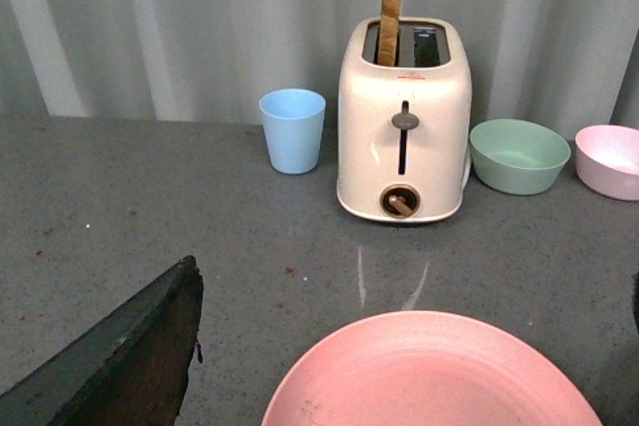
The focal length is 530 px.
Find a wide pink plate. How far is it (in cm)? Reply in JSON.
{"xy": [404, 392], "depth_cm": 39.6}
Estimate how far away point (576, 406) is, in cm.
36.3
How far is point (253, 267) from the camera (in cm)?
50.2
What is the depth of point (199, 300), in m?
0.099
